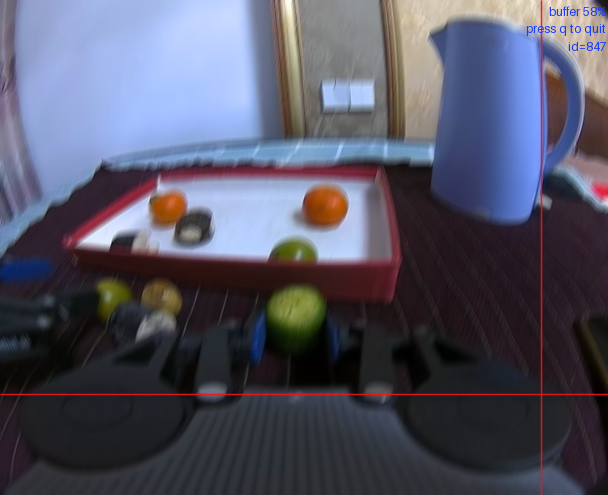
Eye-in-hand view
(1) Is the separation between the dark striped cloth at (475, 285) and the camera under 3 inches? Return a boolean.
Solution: false
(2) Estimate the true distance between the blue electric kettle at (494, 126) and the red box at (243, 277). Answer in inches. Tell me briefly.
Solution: Around 11.2 inches, point to point.
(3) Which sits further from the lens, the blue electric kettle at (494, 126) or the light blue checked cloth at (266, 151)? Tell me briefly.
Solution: The more distant is the light blue checked cloth.
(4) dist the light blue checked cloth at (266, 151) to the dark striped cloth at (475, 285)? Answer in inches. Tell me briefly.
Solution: Approximately 19.4 inches.
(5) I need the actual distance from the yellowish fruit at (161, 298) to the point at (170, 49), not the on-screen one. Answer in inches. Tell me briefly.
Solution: My estimate is 40.4 inches.
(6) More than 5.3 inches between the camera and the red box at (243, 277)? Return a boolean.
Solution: true
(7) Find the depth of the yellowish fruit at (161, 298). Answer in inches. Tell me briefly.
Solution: It's about 6.9 inches away.
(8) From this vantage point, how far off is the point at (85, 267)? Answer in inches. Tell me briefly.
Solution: Looks like 9.8 inches.
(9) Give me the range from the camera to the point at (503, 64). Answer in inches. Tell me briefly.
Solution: The point at (503, 64) sits about 7.4 inches away.
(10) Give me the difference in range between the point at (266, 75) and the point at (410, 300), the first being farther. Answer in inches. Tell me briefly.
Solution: It's 26.5 inches farther away.
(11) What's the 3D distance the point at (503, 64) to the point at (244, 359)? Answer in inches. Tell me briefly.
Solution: Estimated: 13.1 inches.
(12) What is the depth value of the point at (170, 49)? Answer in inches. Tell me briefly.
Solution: Its depth is about 30.7 inches.
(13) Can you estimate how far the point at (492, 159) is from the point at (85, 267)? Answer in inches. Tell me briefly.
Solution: Around 18.0 inches, point to point.
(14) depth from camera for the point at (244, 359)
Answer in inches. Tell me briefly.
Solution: 3.9 inches or so.
